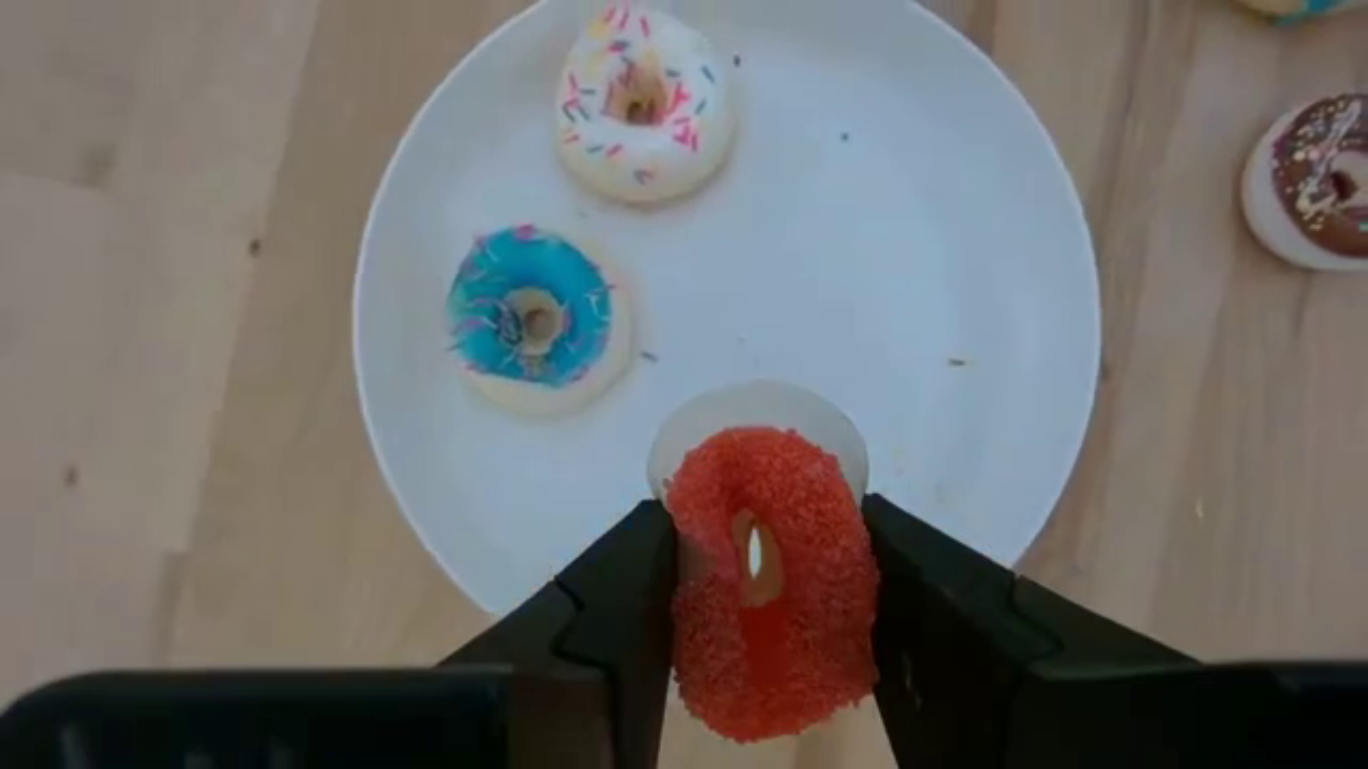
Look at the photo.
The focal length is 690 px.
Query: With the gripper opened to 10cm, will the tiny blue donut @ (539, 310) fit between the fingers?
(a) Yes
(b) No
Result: a
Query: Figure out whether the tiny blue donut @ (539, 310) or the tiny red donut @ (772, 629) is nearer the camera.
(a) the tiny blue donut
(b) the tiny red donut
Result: b
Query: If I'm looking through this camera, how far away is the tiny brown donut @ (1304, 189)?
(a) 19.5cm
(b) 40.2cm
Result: a
